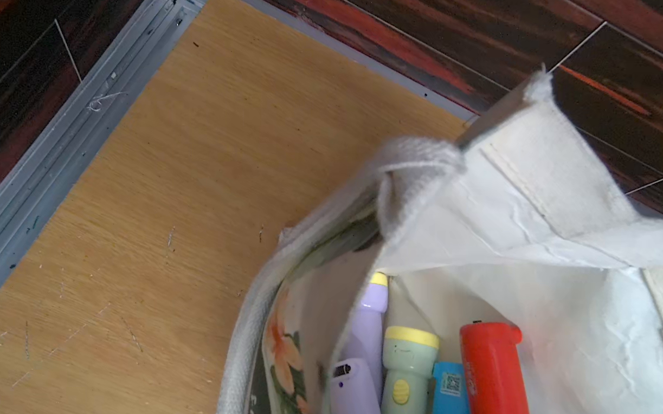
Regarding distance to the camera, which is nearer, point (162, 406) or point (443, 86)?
point (162, 406)

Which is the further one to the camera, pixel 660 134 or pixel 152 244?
pixel 660 134

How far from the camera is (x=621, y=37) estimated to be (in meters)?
0.392

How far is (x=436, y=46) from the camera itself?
0.461 m

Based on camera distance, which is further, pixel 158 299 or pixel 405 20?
pixel 405 20

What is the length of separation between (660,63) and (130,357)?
56.6cm

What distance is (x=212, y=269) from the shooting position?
0.330 m

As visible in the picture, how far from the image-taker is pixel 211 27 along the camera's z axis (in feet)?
1.450

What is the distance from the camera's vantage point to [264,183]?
0.381m

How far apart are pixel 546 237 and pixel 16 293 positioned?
1.208 ft

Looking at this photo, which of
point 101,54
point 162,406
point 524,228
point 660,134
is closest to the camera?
point 524,228

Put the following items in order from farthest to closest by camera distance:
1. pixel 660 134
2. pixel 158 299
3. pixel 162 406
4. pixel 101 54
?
pixel 660 134
pixel 101 54
pixel 158 299
pixel 162 406

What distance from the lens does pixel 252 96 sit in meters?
0.420

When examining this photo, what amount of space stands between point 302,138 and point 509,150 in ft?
0.990

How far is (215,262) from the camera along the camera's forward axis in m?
0.334

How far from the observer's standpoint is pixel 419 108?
0.495 metres

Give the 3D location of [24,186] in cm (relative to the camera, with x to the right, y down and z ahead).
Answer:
(-30.3, -1.9, 33.9)

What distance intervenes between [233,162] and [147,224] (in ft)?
0.341

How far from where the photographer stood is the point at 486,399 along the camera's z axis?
0.760ft

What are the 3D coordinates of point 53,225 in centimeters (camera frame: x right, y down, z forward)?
(-24.5, 1.6, 30.2)

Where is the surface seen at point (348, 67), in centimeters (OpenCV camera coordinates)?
(2.0, -16.8, 48.4)

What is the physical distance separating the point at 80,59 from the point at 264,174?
0.761 ft

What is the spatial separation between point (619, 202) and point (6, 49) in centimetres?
42.9
